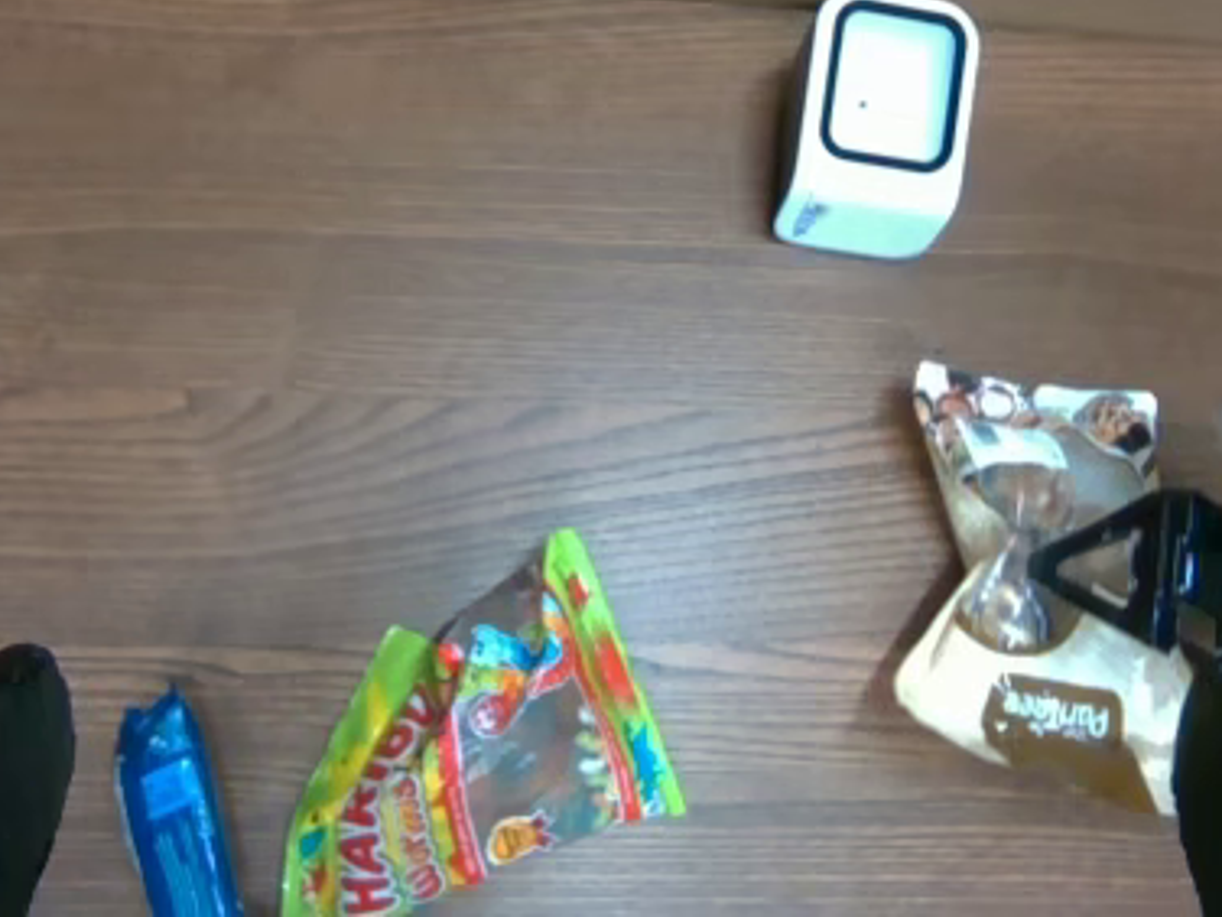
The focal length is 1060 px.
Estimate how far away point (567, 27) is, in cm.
62.4
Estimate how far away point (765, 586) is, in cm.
53.5
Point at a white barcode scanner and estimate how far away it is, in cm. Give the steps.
Position in the image: (892, 50)
Endpoints: (792, 110), (965, 135)
Apparent size = sqrt((965 - 792)^2 + (135 - 110)^2) = 175 px
Actual size: about 9.4 cm
Distance from the camera = focal length * actual size / apparent size = 1060 * 9.4 / 175 = 56.9 cm
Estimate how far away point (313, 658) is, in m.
0.493
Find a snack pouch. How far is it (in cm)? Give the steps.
Position in the image: (495, 752)
Endpoints: (310, 784), (628, 670)
Apparent size = sqrt((628 - 310)^2 + (784 - 670)^2) = 338 px
Actual size: about 14.9 cm
Distance from the camera = focal length * actual size / apparent size = 1060 * 14.9 / 338 = 46.7 cm
